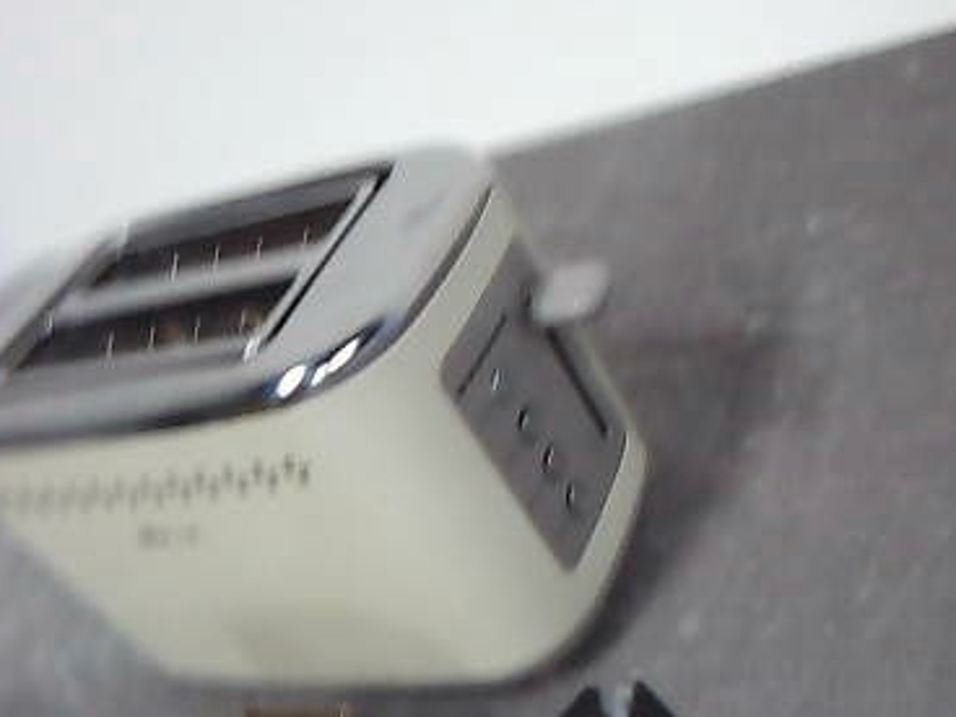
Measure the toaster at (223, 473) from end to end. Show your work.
Physical span: about 24.9 cm
Endpoints: (5, 528), (608, 378)
Span in the image = sqrt((608 - 5)^2 + (528 - 378)^2) = 621 px
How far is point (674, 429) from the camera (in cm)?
56.0
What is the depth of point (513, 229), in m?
0.433
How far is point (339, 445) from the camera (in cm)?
37.7
